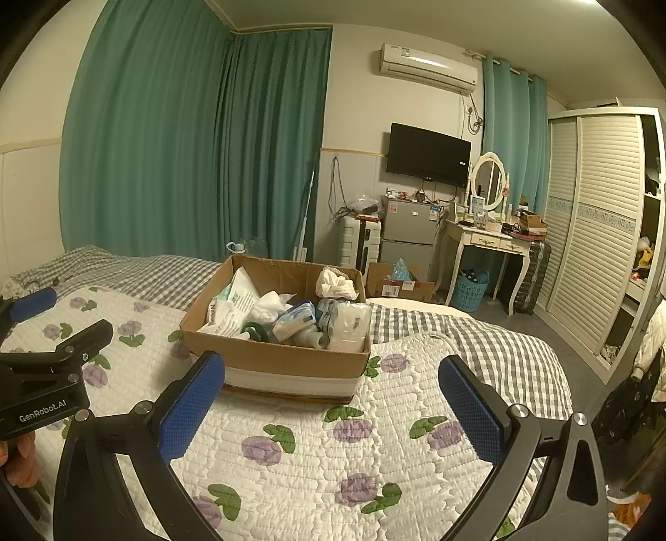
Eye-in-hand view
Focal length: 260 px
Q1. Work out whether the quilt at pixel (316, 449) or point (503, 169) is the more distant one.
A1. Point (503, 169).

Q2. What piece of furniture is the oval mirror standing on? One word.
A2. Table

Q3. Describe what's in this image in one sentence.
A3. A bedroom seen from behind black gripper jaws with blue pads, with an open cardboard box of assorted items on a floral quilt and a TV, mini fridge, vanity and wardrobe in the background.

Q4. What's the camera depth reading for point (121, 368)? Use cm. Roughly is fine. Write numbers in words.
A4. Twenty-six centimetres.

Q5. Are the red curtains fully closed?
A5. The curtains are teal green, not red.

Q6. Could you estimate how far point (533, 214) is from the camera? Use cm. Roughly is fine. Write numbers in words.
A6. One hundred sixty-five centimetres.

